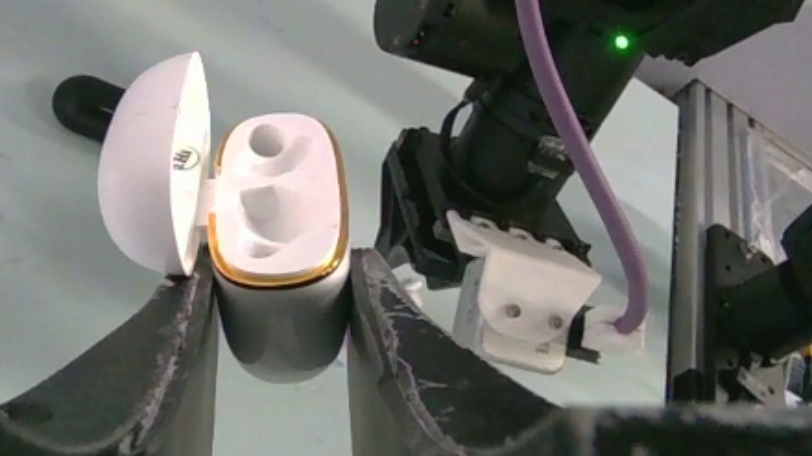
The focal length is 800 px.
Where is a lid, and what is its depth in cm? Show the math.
Position in the image: (159, 126)
Edge pixels: (100, 153), (206, 166)
Size in pixels = √((206 − 100)² + (166 − 153)²) = 107 px
Actual size ≈ 1.8 cm
Distance = focal length × actual size / size in pixels = 800 × 1.8 / 107 = 13.5 cm
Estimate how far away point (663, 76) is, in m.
0.860
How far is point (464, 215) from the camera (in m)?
0.370
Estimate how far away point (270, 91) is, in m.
0.575
